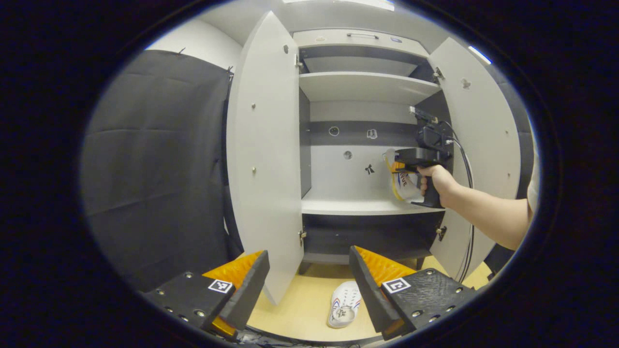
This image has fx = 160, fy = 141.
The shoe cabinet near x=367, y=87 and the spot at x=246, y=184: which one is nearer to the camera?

the spot at x=246, y=184

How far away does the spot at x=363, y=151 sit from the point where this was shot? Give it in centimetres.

58.2cm

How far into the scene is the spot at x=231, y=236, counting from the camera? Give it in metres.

0.880m

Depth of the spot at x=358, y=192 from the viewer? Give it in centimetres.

58.6cm

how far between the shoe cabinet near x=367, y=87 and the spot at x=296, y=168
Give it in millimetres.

400mm

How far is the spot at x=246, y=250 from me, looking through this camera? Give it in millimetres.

185mm

